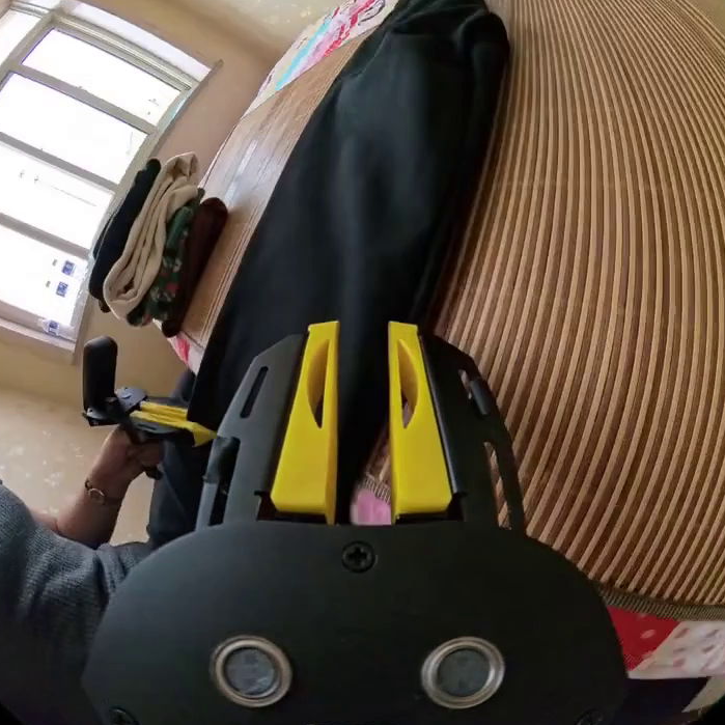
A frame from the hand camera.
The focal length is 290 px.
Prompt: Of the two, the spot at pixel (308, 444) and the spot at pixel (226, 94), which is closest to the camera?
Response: The spot at pixel (308, 444) is the nearer one.

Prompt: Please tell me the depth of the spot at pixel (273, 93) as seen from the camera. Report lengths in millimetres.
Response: The depth is 649 millimeters.

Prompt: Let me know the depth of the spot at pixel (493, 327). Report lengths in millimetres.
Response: Around 146 millimeters.

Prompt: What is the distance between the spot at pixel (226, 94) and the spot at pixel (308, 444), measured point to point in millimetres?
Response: It's about 1865 millimeters.

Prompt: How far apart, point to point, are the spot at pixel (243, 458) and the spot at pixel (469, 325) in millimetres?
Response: Just about 133 millimeters.

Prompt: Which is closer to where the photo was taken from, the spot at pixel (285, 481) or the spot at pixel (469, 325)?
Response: The nearer one is the spot at pixel (285, 481).

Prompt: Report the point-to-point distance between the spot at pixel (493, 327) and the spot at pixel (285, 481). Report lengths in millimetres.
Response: The distance is about 128 millimeters.

